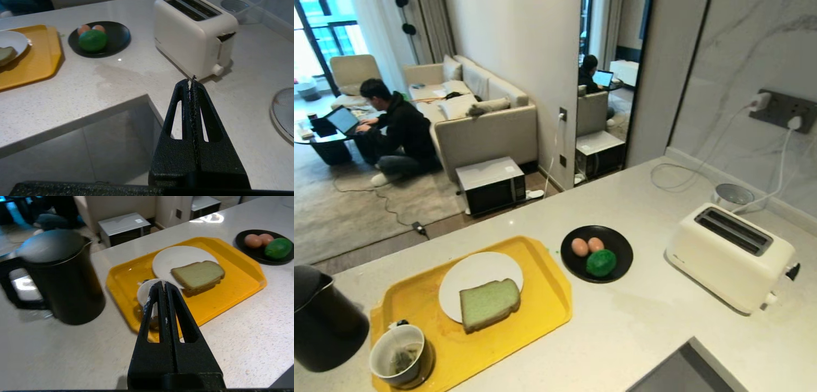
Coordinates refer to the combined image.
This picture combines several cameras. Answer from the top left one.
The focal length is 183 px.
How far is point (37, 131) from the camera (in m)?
0.384
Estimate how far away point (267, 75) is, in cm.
52.9
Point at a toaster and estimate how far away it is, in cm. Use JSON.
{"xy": [193, 34], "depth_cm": 40.7}
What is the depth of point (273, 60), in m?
0.572
